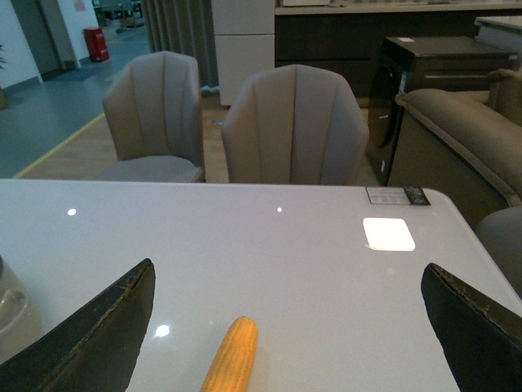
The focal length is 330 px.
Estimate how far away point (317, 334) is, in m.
0.464
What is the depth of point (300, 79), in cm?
100.2
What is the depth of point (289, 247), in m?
0.633
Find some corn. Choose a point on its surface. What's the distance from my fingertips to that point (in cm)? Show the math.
Where the fingertips would meet: at (286, 272), depth: about 10.0 cm
Corn: at (231, 356), depth: about 37.1 cm
Forward = object depth - fingertip depth = 37.1 - 10.0 = 27.1 cm
Right of the fingertips: about -4.2 cm
Down from the fingertips: about 15.7 cm
Total distance = sqrt(forward^2 + right^2 + down^2) = sqrt(27.1^2 + (-4.2)^2 + 15.7^2) = 31.6 cm
